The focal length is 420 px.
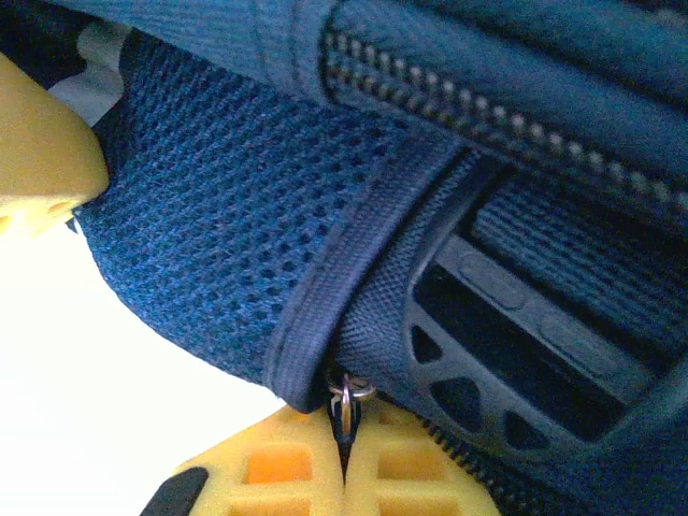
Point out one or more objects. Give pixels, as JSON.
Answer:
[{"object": "navy mesh panel", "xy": [216, 226]}]

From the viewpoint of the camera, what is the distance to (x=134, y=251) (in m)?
0.08

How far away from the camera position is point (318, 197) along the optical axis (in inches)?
2.56

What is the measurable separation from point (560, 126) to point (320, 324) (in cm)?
4.0

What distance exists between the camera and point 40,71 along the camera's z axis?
0.297 feet

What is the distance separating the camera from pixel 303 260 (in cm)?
6.5

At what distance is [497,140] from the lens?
0.05 m

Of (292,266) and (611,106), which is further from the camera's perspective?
(292,266)

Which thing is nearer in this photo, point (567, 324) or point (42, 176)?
point (567, 324)

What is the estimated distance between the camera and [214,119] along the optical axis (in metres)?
0.07

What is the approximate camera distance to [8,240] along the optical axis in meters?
0.07

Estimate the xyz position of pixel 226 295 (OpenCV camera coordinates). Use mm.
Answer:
(-20, 5, 71)

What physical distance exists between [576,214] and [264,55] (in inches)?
1.66

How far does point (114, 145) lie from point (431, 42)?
69mm

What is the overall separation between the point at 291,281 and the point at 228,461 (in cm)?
3.0

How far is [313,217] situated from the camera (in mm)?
65

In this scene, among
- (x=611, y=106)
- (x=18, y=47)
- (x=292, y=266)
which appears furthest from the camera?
(x=18, y=47)

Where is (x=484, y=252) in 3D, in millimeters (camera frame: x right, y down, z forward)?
(17, -1, 50)
